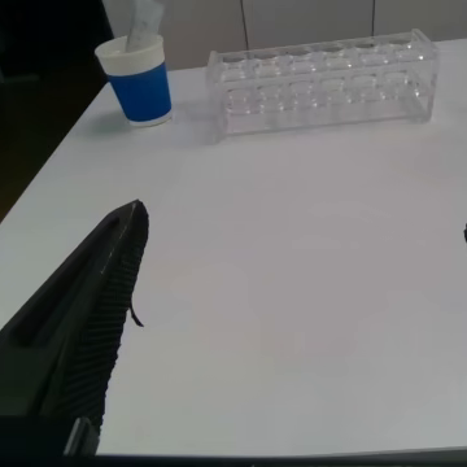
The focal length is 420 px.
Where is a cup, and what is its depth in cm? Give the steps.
Position in the image: (135, 69)
Edge pixels: (129, 53), (139, 126)
Apparent size = sqrt((139 - 129)**2 + (126 - 53)**2) = 74 px
True size ~ 8.7 cm
Distance from the camera = focal length * true size / apparent size = 420 * 8.7 / 74 = 49.4 cm
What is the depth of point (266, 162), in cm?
42.7
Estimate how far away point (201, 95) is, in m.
0.578
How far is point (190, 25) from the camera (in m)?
1.222
